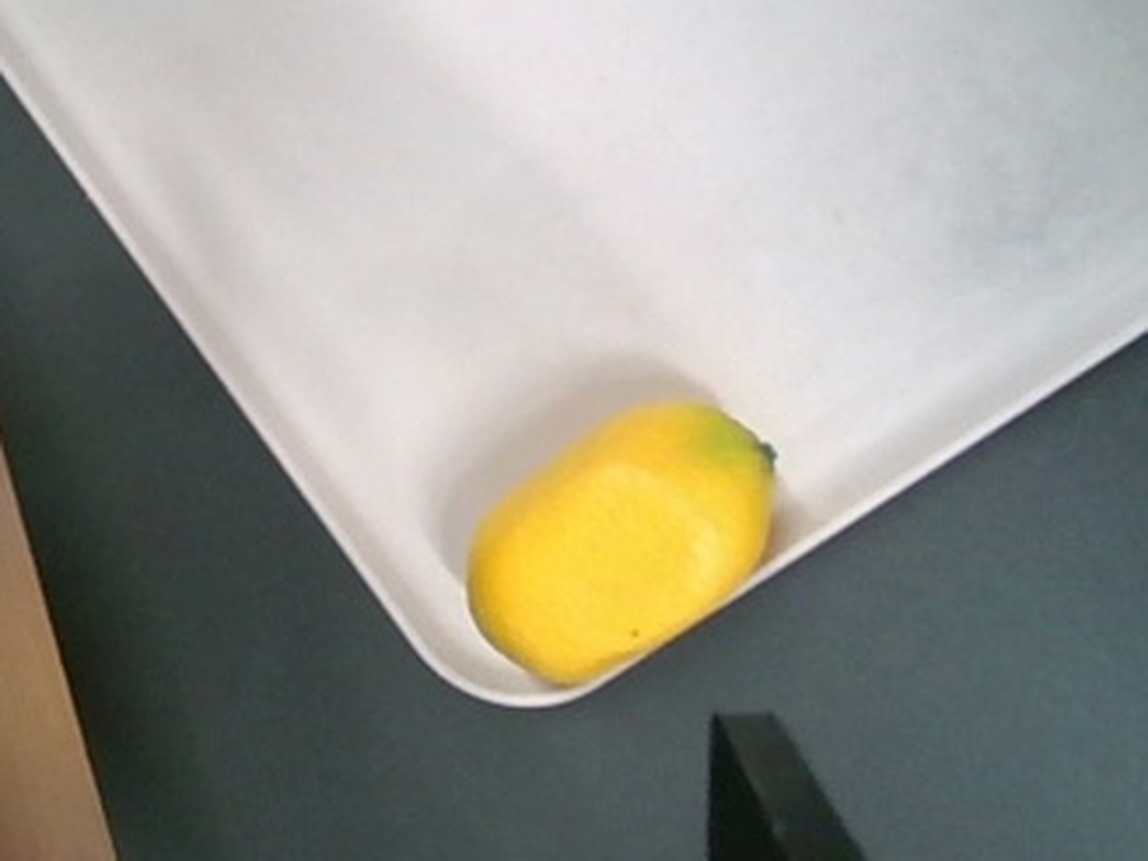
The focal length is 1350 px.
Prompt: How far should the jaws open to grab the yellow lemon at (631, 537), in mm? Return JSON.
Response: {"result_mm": 49}

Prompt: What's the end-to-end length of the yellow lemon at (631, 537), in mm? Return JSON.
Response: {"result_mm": 81}

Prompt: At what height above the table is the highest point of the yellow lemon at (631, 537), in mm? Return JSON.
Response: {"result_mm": 47}

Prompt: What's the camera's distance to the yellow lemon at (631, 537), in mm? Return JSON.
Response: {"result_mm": 309}

